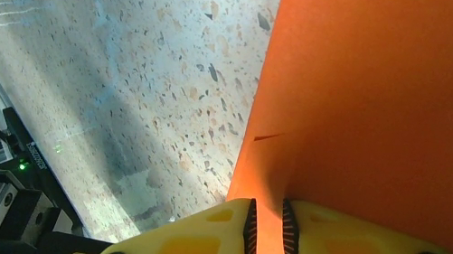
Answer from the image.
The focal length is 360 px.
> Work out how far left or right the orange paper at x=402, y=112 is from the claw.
Right by 21 mm
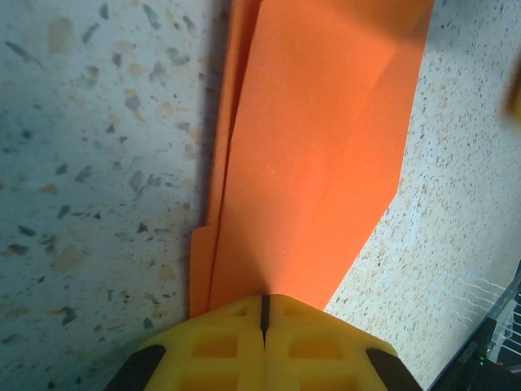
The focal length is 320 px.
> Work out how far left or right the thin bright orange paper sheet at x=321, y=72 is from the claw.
Right by 14 mm
